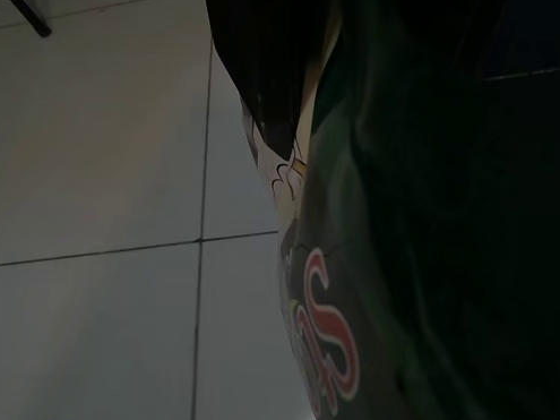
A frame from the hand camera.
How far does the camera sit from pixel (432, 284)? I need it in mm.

Pixel (432, 284) sits about 67 mm away.

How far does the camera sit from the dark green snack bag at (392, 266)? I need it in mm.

The dark green snack bag at (392, 266) sits about 74 mm away.

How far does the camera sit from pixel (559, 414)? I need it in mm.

Pixel (559, 414) sits about 56 mm away.

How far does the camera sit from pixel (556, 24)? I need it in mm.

Pixel (556, 24) sits about 61 mm away.

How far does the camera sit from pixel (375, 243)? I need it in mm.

Pixel (375, 243) sits about 77 mm away.

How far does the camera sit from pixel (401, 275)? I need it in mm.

Pixel (401, 275) sits about 72 mm away.

